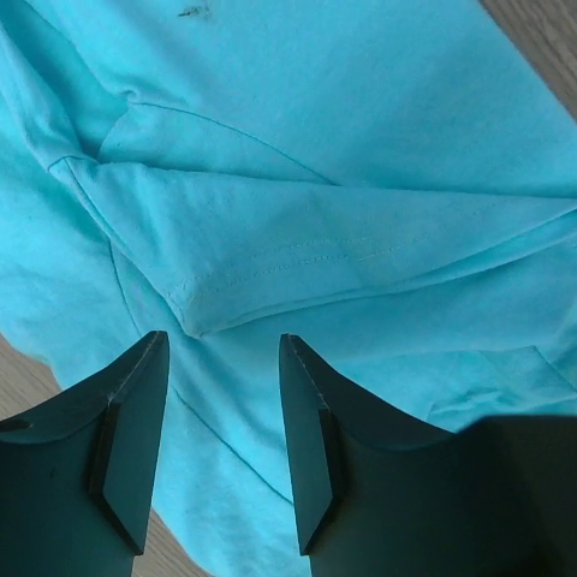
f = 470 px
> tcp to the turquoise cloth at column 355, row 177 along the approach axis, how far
5.8 cm
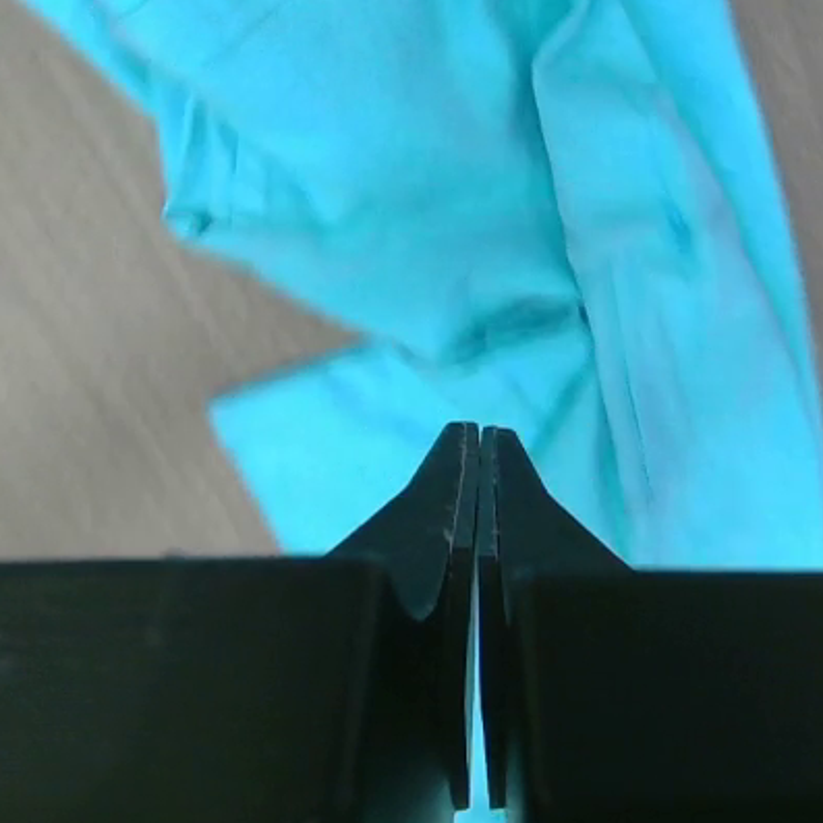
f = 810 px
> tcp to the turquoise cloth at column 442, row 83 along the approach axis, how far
11.5 cm
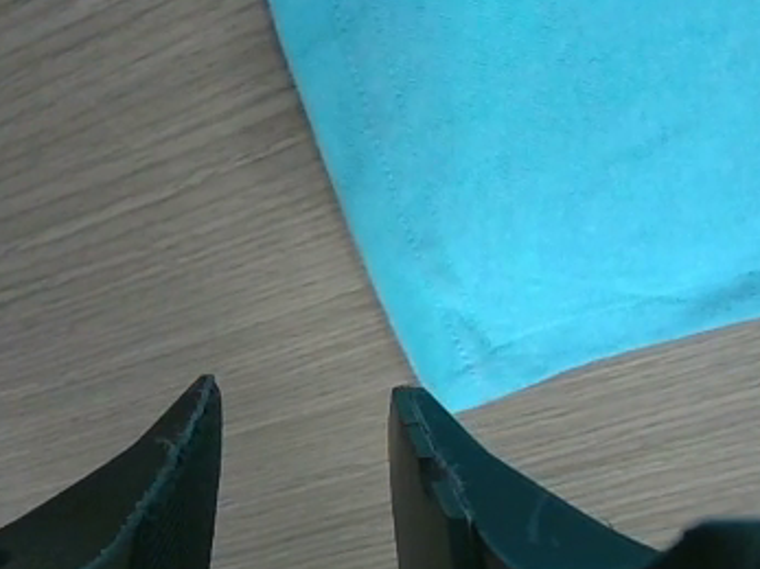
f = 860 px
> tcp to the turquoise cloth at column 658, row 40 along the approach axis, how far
5.2 cm
